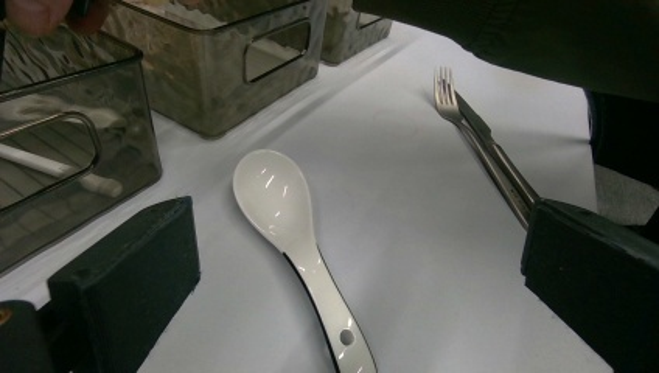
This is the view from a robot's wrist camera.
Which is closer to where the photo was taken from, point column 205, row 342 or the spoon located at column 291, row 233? Point column 205, row 342
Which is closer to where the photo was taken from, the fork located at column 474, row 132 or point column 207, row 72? Point column 207, row 72
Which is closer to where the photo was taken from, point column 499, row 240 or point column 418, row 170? Point column 499, row 240
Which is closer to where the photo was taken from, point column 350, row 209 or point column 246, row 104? Point column 350, row 209
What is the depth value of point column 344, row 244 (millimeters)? 195 millimetres
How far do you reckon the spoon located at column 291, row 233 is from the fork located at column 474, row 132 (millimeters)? 201 millimetres
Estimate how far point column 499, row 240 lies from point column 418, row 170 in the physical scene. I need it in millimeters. 74 millimetres
